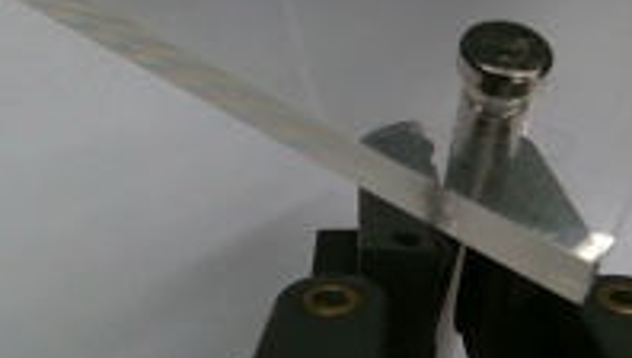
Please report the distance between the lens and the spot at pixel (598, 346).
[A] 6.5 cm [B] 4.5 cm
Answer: A
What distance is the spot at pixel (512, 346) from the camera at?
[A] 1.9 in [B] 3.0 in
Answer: B
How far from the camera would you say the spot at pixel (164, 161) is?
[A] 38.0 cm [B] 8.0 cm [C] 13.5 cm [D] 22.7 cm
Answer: C
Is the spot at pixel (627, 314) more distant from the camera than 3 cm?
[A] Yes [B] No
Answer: A
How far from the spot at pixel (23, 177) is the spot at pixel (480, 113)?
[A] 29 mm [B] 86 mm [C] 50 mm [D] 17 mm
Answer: B
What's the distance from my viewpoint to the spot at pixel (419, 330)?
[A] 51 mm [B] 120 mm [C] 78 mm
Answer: C
